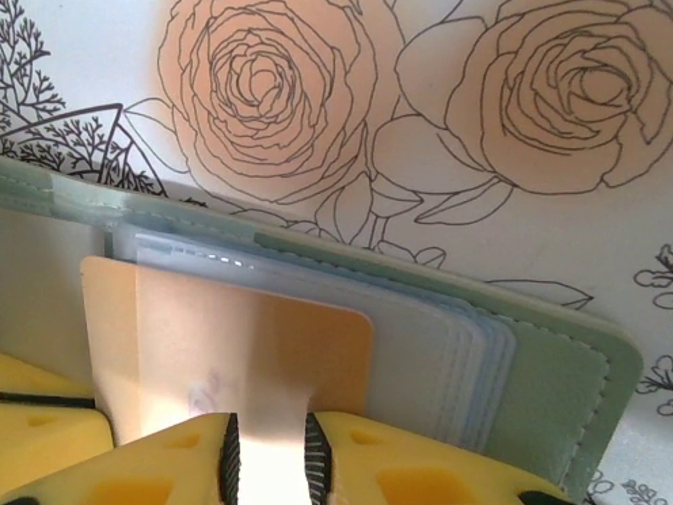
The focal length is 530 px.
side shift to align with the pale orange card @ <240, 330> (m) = 0.006 left
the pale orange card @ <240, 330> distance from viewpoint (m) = 0.091
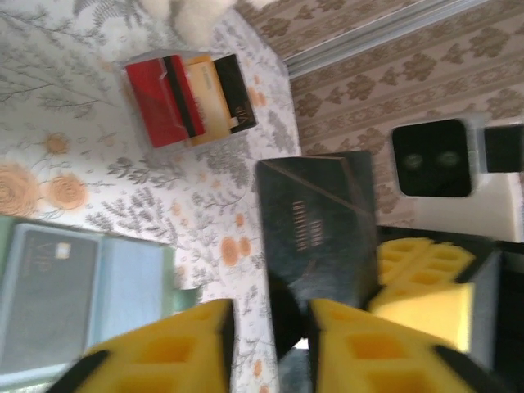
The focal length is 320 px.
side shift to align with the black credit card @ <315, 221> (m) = 0.013 right
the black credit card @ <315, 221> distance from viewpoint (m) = 0.097
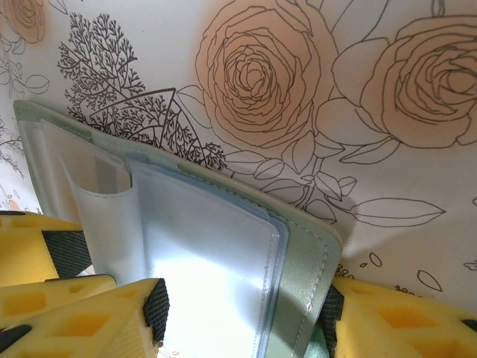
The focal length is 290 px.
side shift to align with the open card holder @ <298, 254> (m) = 0.016 right
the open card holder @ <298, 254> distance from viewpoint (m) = 0.085
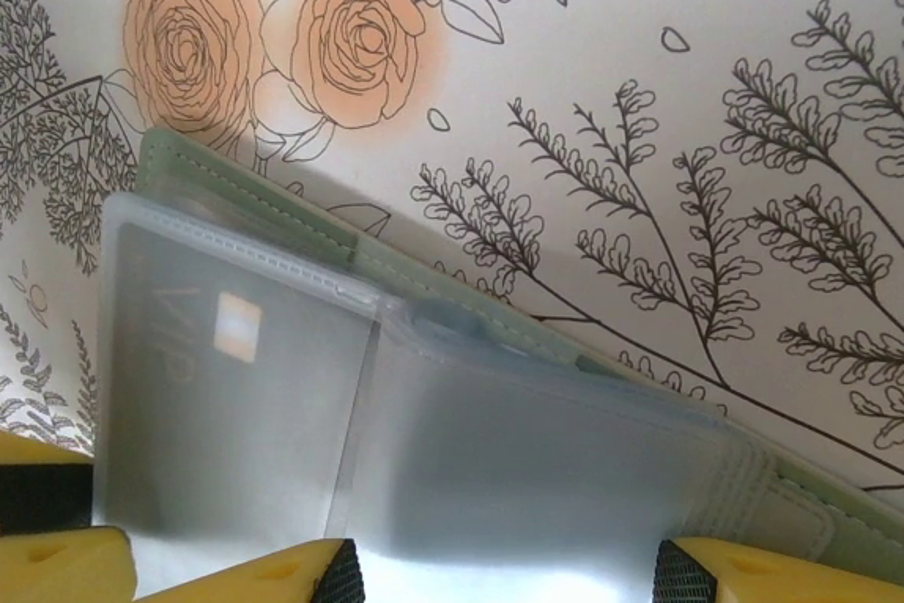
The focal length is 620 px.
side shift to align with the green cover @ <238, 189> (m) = 0.052 left
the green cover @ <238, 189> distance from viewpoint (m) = 0.116
